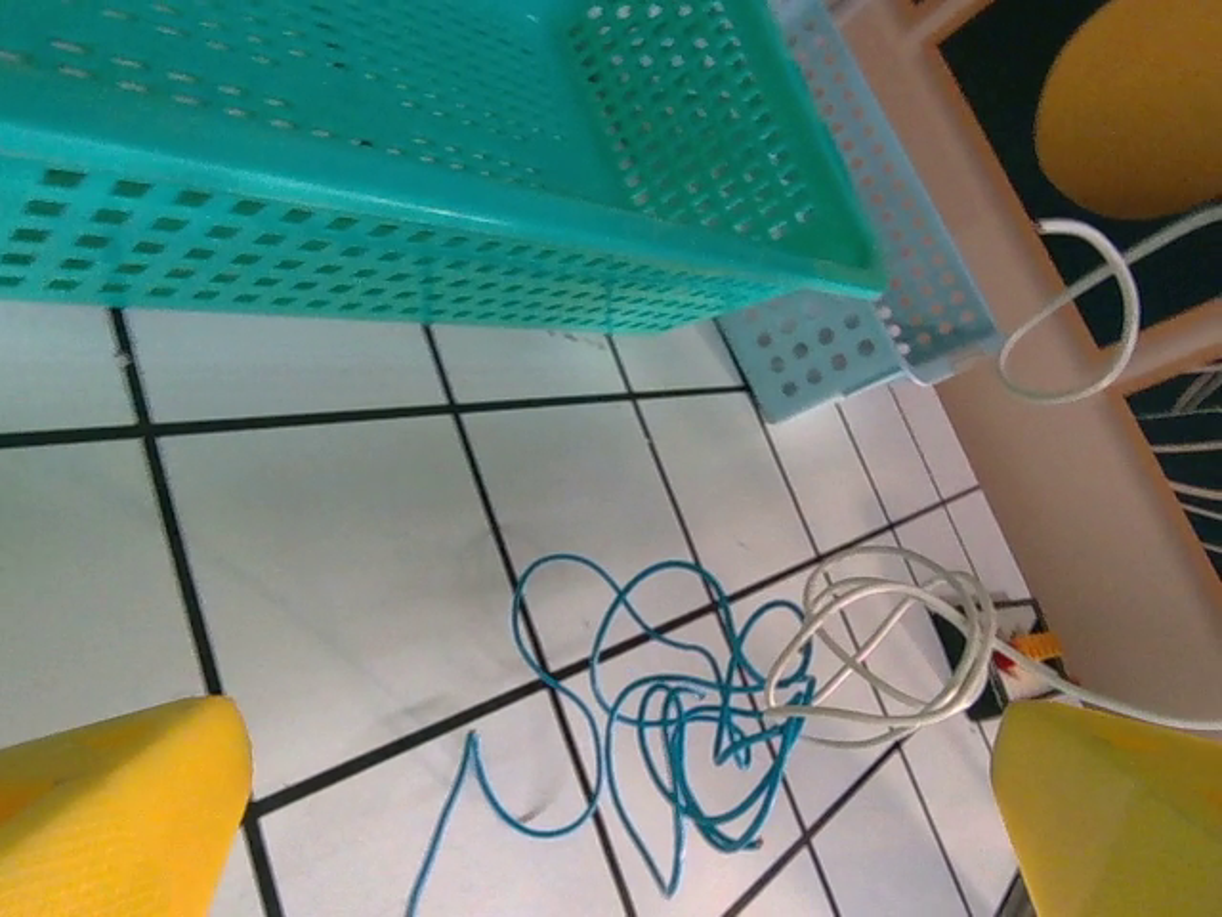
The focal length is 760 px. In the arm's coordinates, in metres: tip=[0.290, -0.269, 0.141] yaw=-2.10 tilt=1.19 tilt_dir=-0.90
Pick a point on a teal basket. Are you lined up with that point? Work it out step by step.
Teal basket: at (558, 163)
Spot straight below the gripper: (235, 836)
Error right in the picture ≈ 0.068 m
Error up in the picture ≈ 0.304 m
Picture right, in the arm's axes = (cos(yaw), sin(yaw)) = (cos(-2.10), sin(-2.10)) = (-0.505, -0.863)
Picture up, in the arm's axes = (-sin(yaw), cos(yaw)) = (0.863, -0.505)
Move = error right × picture right + error up × picture up = 0.068 × (-0.505, -0.863) + 0.304 × (0.863, -0.505) = (0.228, -0.212) m
New position = tip + move = (0.290, -0.269) + (0.228, -0.212) = (0.518, -0.481) m
Length of the move = √(0.228² + (-0.212)²) = 0.311 m
Lined up (within 0.02 m)? 0.311 ≥ 0.02, so no
